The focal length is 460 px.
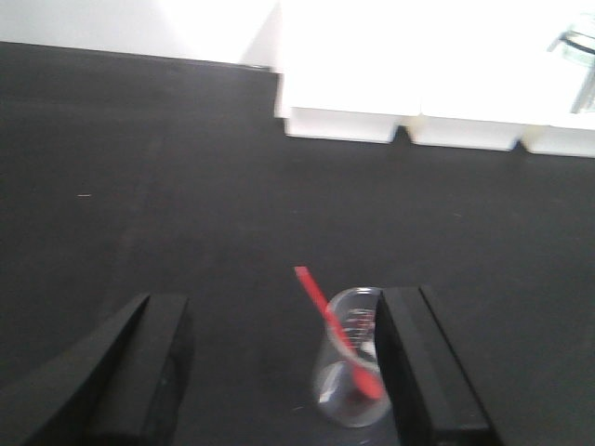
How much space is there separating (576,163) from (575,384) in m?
0.356

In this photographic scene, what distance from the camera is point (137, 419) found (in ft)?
0.242

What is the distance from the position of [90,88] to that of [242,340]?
1.374 ft

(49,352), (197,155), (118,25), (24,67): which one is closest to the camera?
(49,352)

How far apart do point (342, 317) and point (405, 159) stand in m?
0.312

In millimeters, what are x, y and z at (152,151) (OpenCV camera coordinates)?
(-146, -55, 503)

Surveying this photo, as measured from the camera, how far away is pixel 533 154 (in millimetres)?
602

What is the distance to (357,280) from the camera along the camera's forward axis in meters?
0.395

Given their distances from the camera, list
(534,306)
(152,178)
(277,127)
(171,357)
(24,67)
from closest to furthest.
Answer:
(171,357) < (534,306) < (152,178) < (277,127) < (24,67)

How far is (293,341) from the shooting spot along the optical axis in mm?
339

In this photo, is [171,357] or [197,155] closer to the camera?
[171,357]

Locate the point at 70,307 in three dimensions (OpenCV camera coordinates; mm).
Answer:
(-158, 77, 338)

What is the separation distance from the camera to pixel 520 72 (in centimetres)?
58.0

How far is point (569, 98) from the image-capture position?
0.602 m

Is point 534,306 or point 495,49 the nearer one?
point 534,306

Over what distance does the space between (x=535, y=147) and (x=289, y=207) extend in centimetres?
35.8

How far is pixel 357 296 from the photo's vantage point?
0.292 metres

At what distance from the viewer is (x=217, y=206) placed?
0.446 meters

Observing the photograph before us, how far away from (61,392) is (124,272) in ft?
1.033

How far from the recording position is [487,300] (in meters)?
0.396

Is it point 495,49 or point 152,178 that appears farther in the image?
point 495,49

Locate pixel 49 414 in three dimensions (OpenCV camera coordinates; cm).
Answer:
(-3.3, 3.0, 6.5)

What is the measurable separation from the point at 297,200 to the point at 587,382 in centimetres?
28.2
